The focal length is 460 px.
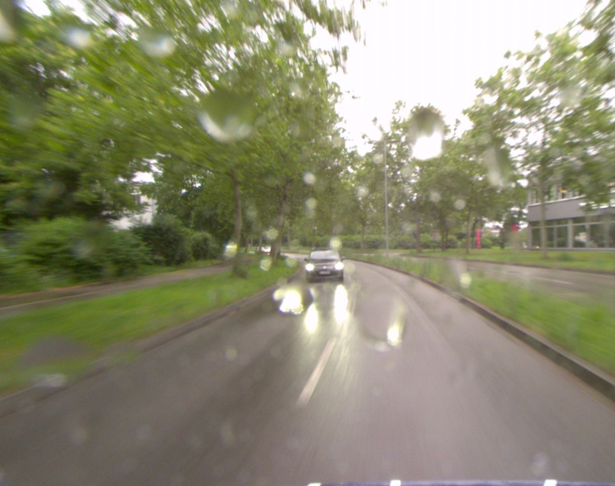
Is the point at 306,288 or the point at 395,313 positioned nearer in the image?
the point at 395,313

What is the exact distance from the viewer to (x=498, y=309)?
29.1 ft

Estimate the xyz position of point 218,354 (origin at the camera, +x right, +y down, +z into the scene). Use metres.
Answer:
(-1.37, 1.88, 8.15)

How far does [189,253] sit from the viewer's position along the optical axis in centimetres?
3746

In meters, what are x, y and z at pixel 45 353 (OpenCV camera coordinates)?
(-3.47, 1.53, 7.17)

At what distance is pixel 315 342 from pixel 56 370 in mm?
3782

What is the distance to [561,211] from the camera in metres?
40.5

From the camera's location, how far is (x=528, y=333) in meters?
6.85

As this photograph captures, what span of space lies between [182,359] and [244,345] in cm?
117

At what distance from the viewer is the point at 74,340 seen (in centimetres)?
879

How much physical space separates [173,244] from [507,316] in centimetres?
2793

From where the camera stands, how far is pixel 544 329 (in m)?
6.88

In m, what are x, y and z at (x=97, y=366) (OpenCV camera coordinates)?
(-2.83, 1.76, 7.18)

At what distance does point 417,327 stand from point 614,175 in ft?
69.6

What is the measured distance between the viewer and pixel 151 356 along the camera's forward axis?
8350 mm

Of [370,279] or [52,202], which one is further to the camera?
[52,202]

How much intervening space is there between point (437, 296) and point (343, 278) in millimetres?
7907

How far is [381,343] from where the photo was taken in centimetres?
779

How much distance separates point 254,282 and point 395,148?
1679 inches

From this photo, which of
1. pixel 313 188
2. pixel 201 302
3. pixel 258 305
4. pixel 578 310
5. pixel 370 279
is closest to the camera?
pixel 578 310

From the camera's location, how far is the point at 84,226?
917 inches

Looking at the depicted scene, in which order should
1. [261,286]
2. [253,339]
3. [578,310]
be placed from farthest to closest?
[261,286] > [253,339] > [578,310]

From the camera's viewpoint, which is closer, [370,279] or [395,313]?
[395,313]
